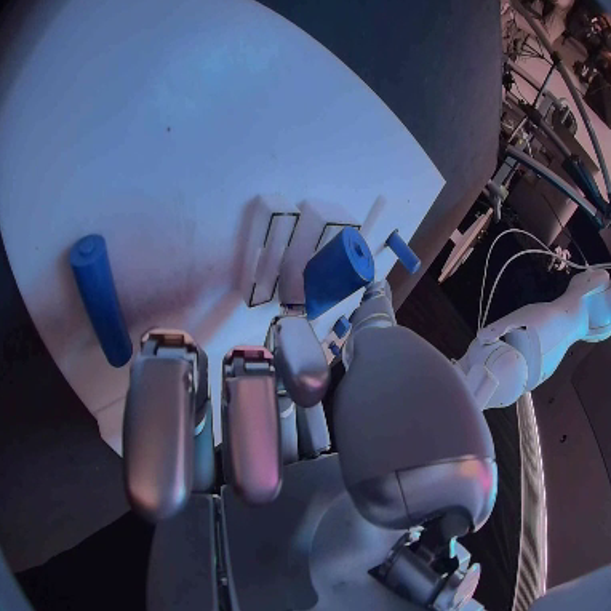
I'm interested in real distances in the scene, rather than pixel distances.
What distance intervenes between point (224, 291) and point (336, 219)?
7.5 cm

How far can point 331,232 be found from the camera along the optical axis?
0.409 ft

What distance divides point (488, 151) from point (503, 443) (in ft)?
7.059

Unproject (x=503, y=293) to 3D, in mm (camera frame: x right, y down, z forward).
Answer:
(2341, -180, 1885)

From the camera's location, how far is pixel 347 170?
0.416ft

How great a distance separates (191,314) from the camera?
0.117m

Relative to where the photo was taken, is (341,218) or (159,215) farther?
(341,218)

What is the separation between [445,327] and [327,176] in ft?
7.457

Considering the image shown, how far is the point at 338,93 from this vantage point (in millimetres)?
88

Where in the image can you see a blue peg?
(336, 267)

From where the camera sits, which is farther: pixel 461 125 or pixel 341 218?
pixel 461 125

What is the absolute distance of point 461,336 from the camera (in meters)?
1.958

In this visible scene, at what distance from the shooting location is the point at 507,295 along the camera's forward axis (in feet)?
6.123

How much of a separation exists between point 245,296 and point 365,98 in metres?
0.117

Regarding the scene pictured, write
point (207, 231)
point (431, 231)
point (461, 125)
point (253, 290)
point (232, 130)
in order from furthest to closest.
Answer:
point (431, 231) > point (461, 125) > point (253, 290) > point (207, 231) > point (232, 130)

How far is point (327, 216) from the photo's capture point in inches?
4.77

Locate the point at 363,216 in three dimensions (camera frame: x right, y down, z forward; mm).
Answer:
(48, -61, 172)

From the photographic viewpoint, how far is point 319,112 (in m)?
0.090
